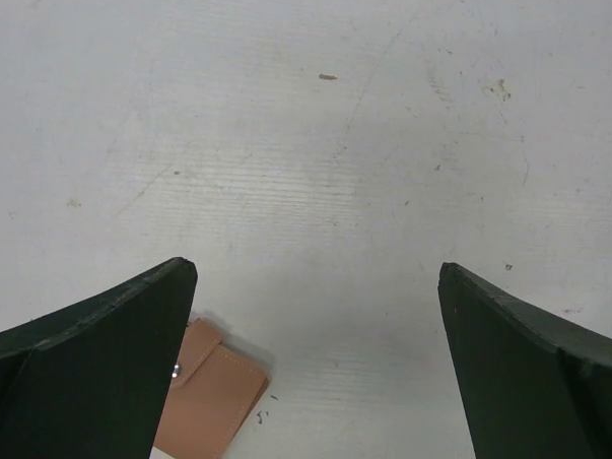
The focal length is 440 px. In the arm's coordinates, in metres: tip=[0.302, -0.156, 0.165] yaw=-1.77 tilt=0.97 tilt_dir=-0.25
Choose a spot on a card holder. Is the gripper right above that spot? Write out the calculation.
Card holder: pixel (219, 382)
Spot straight below the gripper: (305, 263)
Offset right in the picture ≈ -0.054 m
Offset up in the picture ≈ -0.076 m
Picture right, in the arm's axes = (cos(yaw), sin(yaw)) = (cos(-1.77), sin(-1.77)) = (-0.198, -0.980)
Picture up, in the arm's axes = (-sin(yaw), cos(yaw)) = (0.980, -0.198)
Move = offset right × picture right + offset up × picture up = -0.054 × (-0.198, -0.980) + (-0.076) × (0.980, -0.198) = (-0.064, 0.068) m
Goal = tip + move = (0.302, -0.156) + (-0.064, 0.068) = (0.238, -0.088) m
Length of the move = √((-0.064)² + 0.068²) = 0.093 m
Lined up (within 0.02 m)? 0.093 ≥ 0.02, so no
